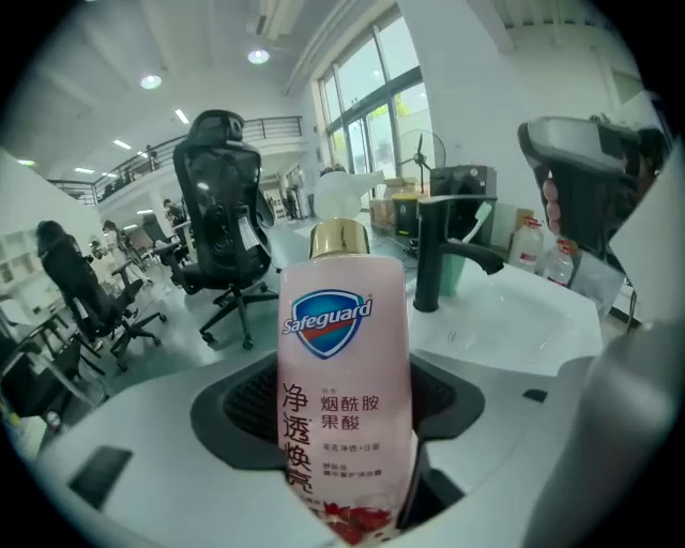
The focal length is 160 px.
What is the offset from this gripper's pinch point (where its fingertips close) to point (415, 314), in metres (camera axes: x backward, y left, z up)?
(-0.159, -0.122, -0.022)

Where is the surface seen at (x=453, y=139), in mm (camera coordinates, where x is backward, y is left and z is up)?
(-1652, -1567, 1876)

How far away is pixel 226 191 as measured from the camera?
661 mm

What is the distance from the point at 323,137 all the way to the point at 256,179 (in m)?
4.872

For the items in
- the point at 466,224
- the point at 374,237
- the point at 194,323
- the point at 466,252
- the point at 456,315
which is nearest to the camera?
the point at 466,252

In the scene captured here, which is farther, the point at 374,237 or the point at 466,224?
the point at 374,237

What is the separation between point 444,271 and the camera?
0.256 meters

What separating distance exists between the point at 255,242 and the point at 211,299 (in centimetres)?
119.6

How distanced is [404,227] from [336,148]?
3.798 m

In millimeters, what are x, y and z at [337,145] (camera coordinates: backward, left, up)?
(-4107, 147, 3769)

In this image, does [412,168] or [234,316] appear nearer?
[234,316]

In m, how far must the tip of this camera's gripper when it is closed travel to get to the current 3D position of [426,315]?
0.208

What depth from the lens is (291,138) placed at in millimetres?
4456

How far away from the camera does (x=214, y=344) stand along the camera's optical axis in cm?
88.9

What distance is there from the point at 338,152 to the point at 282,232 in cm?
301.9

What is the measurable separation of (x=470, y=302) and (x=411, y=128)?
11.534ft

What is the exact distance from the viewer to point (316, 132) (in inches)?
160.96

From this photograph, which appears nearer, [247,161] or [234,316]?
[247,161]

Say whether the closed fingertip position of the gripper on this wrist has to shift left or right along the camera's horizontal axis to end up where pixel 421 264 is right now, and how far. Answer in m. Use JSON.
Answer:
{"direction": "right", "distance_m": 0.116}

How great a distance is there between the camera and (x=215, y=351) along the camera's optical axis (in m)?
0.834

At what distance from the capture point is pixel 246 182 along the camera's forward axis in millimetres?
762

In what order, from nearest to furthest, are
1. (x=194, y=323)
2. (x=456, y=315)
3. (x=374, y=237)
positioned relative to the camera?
(x=456, y=315)
(x=194, y=323)
(x=374, y=237)

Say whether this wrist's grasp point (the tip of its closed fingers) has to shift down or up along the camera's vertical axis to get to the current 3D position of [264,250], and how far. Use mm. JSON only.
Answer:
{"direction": "up", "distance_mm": 177}

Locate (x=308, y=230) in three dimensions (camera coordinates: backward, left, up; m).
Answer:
(-3.441, 0.738, 0.897)

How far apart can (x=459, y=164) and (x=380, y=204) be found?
138.8 cm

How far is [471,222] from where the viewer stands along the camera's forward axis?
135.7 cm

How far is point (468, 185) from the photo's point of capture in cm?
121.2
